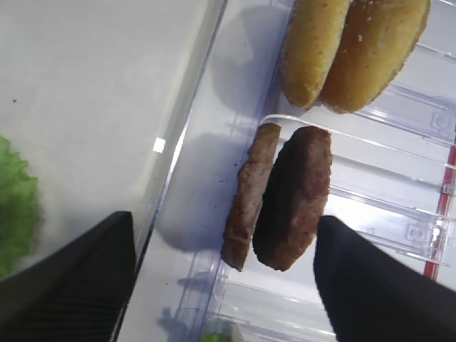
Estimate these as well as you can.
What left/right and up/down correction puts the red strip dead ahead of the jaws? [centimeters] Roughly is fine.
16 right and 12 down
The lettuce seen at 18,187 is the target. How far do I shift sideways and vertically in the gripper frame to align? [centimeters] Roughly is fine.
14 left and 3 down
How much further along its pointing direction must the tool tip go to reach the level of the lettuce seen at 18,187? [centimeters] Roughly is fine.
11
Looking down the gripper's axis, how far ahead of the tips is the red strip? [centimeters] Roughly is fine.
13
